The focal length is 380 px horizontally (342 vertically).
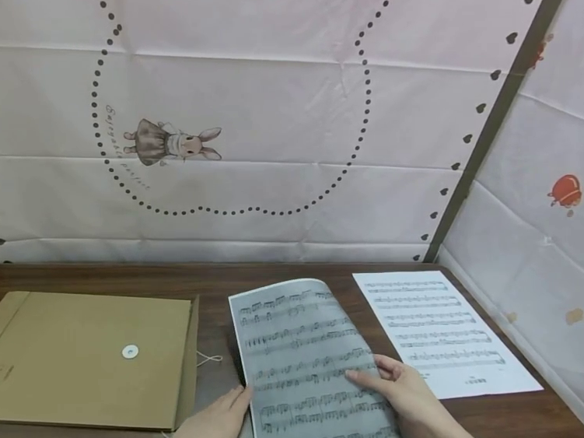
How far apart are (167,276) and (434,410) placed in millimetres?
506

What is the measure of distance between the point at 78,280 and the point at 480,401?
2.348ft

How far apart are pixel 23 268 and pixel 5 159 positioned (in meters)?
0.259

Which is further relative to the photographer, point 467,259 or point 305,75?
point 467,259

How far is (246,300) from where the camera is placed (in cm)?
60.7

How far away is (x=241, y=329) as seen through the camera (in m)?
0.593

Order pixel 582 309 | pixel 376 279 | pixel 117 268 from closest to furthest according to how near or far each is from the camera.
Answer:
pixel 582 309
pixel 117 268
pixel 376 279

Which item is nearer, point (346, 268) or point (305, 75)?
point (305, 75)

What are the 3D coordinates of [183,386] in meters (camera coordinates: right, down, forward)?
(-0.158, 0.272, 0.540)

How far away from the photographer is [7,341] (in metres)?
0.552

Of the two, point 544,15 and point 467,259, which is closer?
point 544,15

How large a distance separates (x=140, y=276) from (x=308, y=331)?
367 millimetres

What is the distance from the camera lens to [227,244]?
81.4 centimetres

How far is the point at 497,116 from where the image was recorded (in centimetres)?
75.3

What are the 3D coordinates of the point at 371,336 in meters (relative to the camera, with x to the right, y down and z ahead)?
(0.138, 0.233, 0.713)

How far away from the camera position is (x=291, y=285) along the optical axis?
0.611 metres

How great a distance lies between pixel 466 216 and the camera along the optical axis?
0.858 meters

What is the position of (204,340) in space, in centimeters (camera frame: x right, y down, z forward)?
(-15.3, 23.6, 64.9)

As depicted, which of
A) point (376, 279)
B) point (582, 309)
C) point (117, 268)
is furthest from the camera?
point (376, 279)

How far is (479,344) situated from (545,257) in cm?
20.2

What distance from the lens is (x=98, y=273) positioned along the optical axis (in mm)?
715

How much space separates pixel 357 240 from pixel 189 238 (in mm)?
374

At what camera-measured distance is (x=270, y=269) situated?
2.741ft
